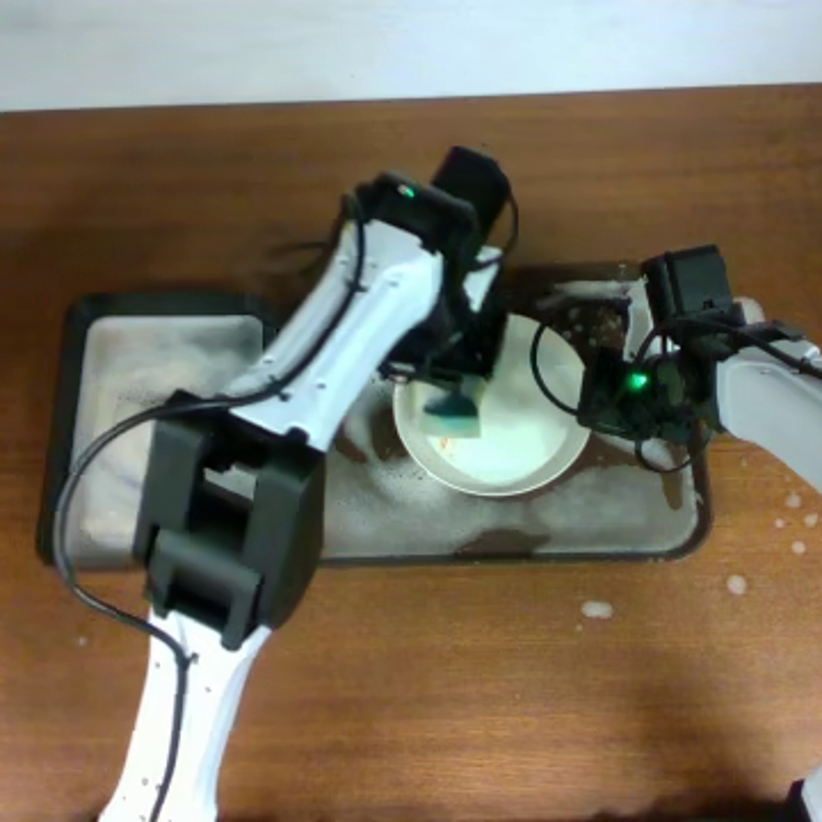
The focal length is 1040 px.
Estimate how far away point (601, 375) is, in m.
0.861
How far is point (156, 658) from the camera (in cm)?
61.1
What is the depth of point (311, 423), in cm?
55.7
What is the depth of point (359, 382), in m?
0.623
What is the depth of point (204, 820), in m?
0.678
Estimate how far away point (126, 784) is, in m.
0.650
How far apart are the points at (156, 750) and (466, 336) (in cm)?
37.9
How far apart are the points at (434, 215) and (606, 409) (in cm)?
26.8
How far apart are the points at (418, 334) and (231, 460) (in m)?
0.241
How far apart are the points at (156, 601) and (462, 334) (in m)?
0.330
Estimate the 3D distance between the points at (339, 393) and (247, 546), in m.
0.100
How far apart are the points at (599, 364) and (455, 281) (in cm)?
20.4
